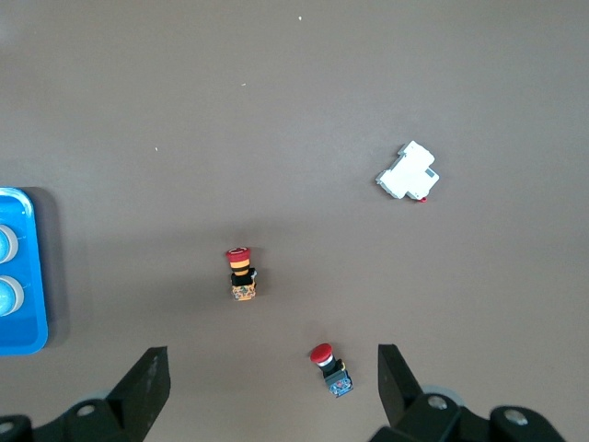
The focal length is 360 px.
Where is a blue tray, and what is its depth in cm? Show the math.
Location: (23, 327)
Endpoints: (23, 193), (23, 354)
Size in the image = 354 − 193 = 161 px
True size ≈ 25.3 cm
Depth = focal length × true size / size in the image = 360 × 25.3 / 161 = 56.6 cm
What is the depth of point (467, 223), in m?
0.55
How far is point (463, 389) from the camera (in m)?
0.58
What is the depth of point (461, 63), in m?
0.53
